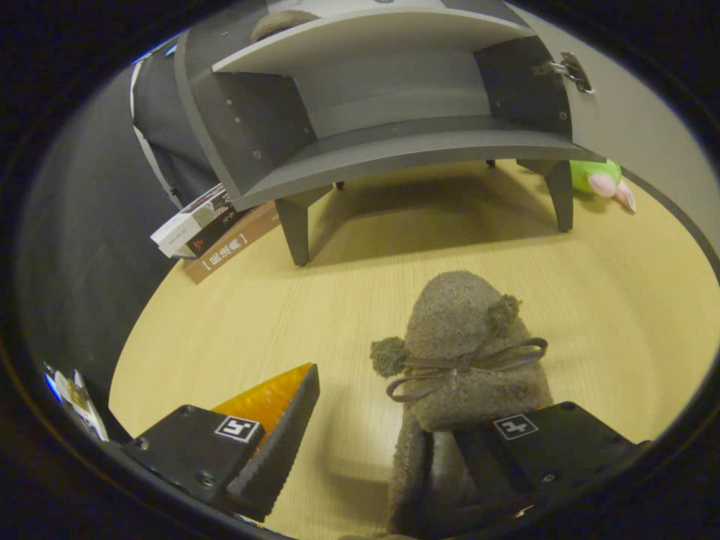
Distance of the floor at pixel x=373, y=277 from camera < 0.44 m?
Yes.
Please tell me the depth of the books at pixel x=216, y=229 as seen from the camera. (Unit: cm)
Roughly 38 cm from the viewpoint.
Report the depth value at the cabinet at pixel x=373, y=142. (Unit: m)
Depth: 0.24 m.
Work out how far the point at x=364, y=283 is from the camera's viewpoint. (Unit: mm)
Depth: 253 mm.
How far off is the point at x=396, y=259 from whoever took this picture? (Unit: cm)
Looks like 27 cm.
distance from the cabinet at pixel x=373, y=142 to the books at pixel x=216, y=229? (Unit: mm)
Approximately 316 mm.
